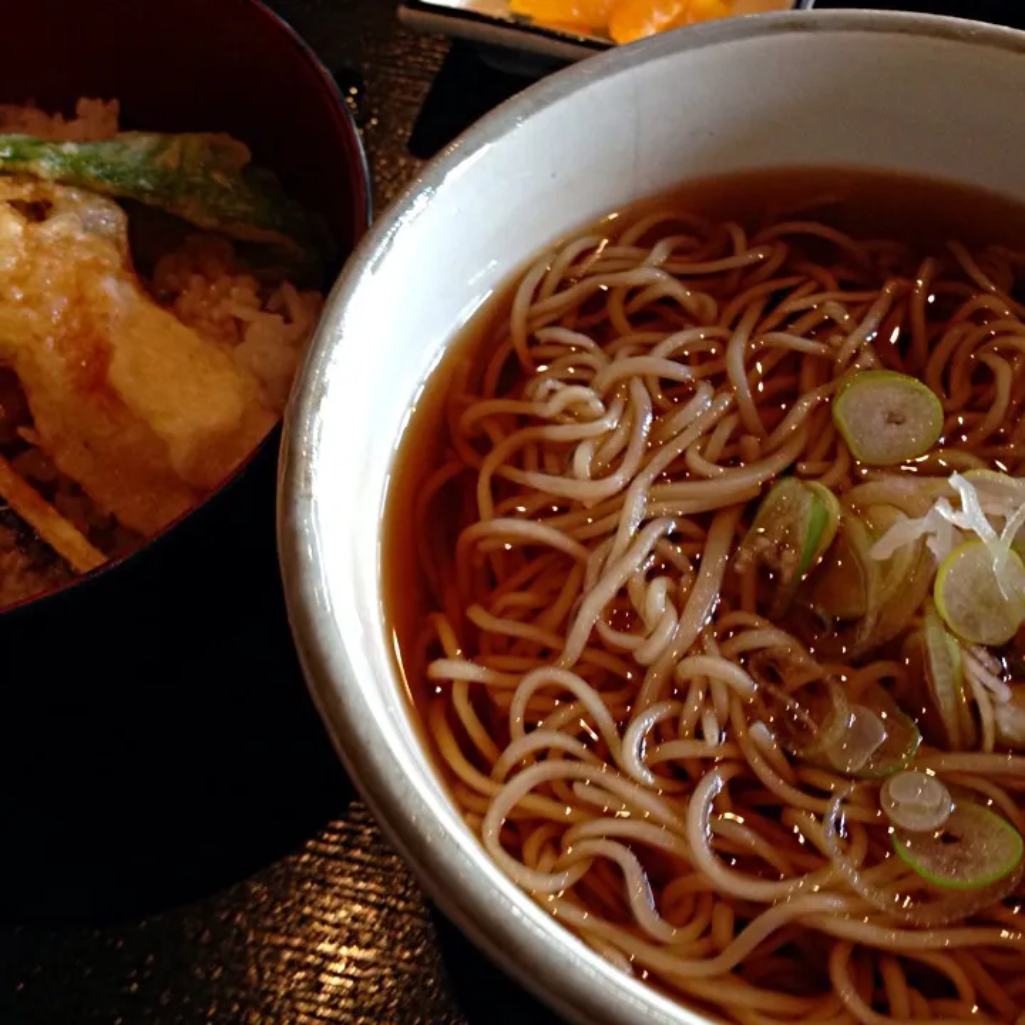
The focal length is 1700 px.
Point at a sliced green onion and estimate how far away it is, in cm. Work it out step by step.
Position in the image: (947, 682)
Endpoints: (928, 602), (963, 749)
Apparent span = √((963 − 928)² + (749 − 602)²) = 151 px
Physical span ≈ 2.3 cm
Distance = focal length × physical span / apparent span = 1700 × 2.3 / 151 = 25.9 cm
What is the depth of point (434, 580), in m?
0.285
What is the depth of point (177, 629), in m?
0.293
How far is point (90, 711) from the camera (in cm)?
29.7
